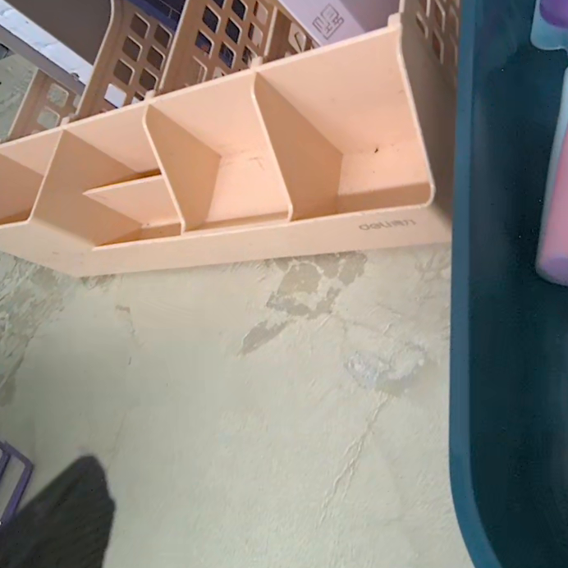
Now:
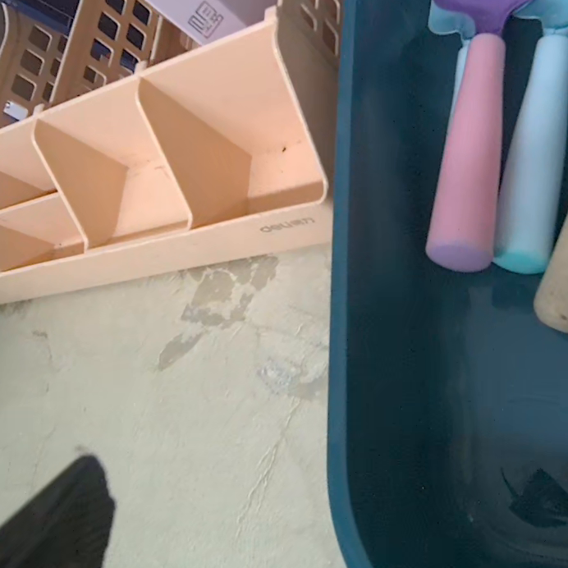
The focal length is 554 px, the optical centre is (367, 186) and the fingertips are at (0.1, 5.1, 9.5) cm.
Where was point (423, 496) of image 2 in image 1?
[529, 501]
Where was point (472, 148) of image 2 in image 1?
out of view
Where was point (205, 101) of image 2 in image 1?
[311, 98]
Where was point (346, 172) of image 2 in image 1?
[466, 180]
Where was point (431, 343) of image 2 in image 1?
[533, 353]
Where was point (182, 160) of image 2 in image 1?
[287, 154]
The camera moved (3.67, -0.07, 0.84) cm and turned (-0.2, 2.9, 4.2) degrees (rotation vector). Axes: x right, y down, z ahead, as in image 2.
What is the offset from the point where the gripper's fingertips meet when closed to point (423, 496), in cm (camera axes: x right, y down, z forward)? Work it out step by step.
Match in image 1: (529, 501)
Lens distortion: small
Corrected for the turn = (529, 501) rotated by (0.2, -2.9, -4.2) degrees = (521, 482)
Parallax in x = 521 − 423 = 98 px
Pixels from centre = 521 − 367 = 154 px
Depth = (focal length × move right − pixels from centre × move ahead) / parallax = (554 × 3.67 − 154 × 0.84) / 98 = (2033.18 − 129.36) / 98 = 1903.82 / 98 = 19.4 cm
Right of the camera ≈ 2.0 cm
Down from the camera ≈ 10.1 cm
Offset = (right, down, depth) − fingertips = (2.0, 10.1, 19.4) − (0.1, 5.1, 9.5) = (1.9, 5.0, 9.9) cm
Between the fingers? no
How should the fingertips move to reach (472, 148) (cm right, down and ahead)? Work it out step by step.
Match in image 1: out of view, so can't triangulate
Depth ≈ 22.7 cm
Right of the camera = (x − centre x) × depth / focal length = (472 − 367) × 22.7 / 554 = 4.3 cm
Down from the camera = (y − centre y) × depth / focal length = (148 − 186) × 22.7 / 554 = -1.6 cm
Offset = (right, down, depth) − fingertips = (4.3, -1.6, 22.7) − (0.1, 5.1, 9.5) = (4.2, -6.7, 13.2) cm
Between the fingers? no
